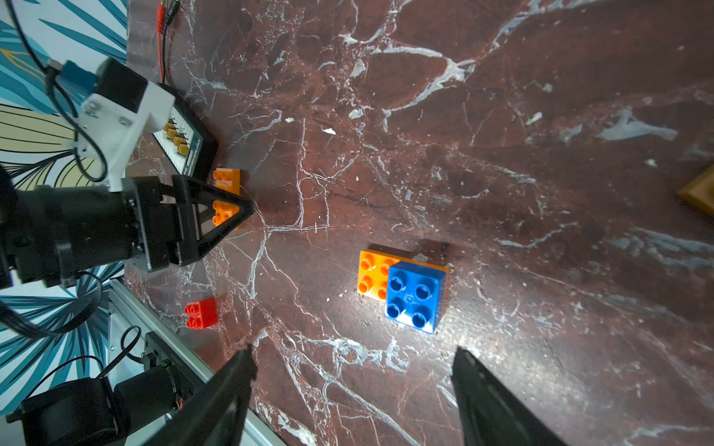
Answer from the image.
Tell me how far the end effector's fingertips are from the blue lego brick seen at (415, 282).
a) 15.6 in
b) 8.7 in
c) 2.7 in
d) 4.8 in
c)
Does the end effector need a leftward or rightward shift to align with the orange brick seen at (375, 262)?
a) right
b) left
a)
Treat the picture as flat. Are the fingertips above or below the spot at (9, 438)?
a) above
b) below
a)
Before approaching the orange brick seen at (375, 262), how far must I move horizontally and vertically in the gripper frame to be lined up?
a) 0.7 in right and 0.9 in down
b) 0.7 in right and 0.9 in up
a)
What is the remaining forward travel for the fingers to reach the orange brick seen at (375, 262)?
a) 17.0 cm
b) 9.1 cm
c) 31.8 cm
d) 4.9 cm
b)
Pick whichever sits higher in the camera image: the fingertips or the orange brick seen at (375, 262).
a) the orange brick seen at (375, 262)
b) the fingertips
a)
